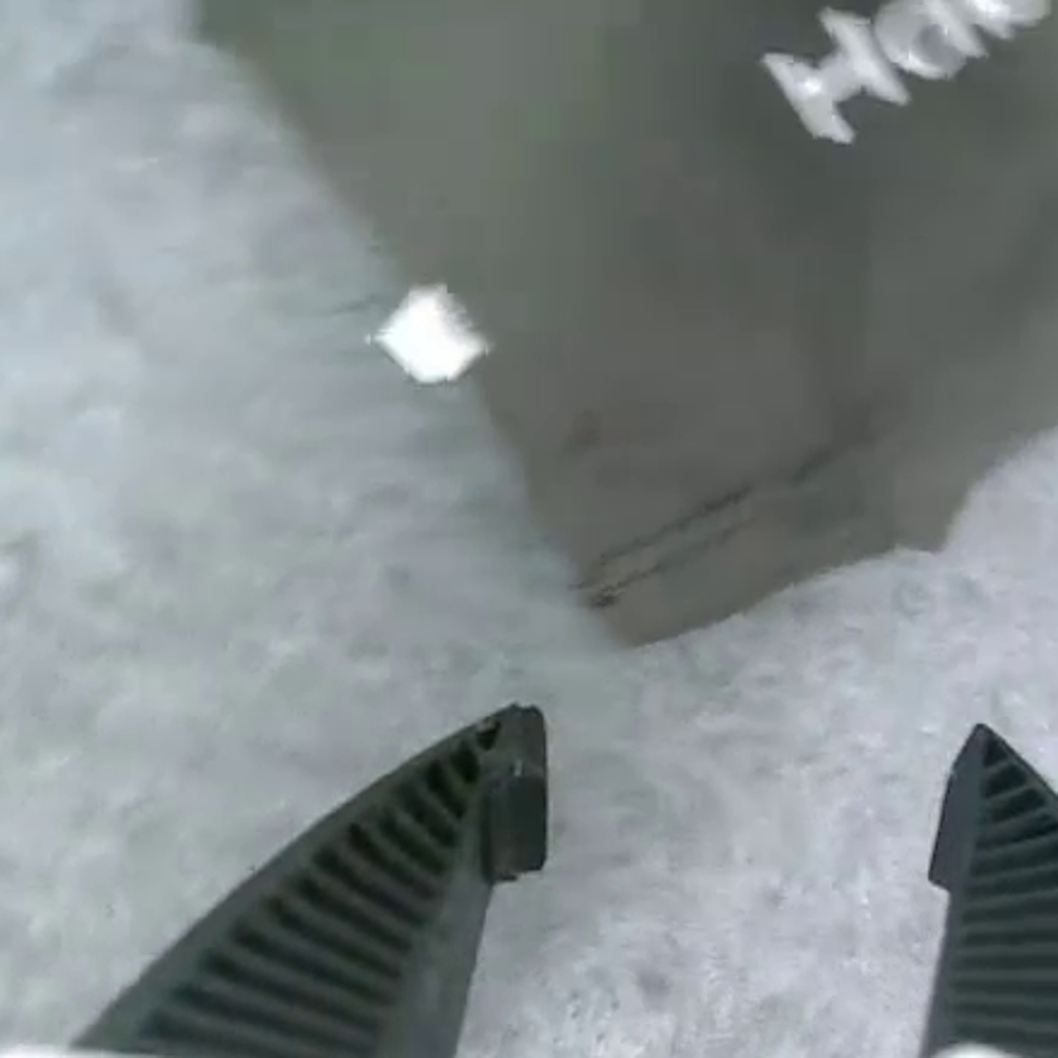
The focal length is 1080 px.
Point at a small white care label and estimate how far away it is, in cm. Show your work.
Position in the image: (426, 335)
Edges: (399, 304), (466, 371)
Apparent size = √((466 - 399)² + (371 - 304)²) = 95 px
Actual size ≈ 1.8 cm
Distance = focal length · actual size / apparent size = 1080 · 1.8 / 95 = 20.5 cm
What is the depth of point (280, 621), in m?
0.257
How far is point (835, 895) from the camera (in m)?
0.282
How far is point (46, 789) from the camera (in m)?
0.261
